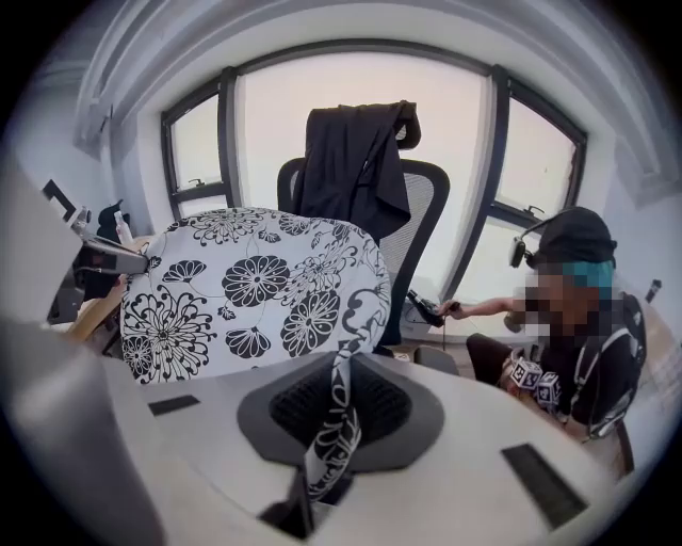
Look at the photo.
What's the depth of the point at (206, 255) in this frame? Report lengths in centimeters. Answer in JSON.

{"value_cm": 18.4}

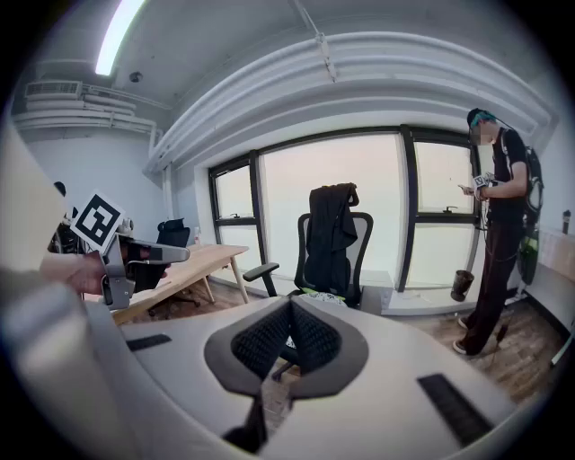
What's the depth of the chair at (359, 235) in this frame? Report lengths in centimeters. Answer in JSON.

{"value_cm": 77.0}

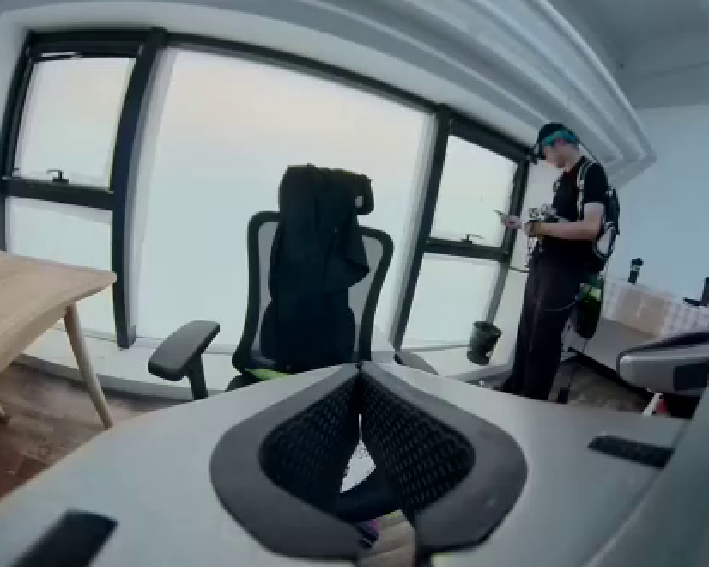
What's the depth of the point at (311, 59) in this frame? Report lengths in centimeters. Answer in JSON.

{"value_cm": 102.4}

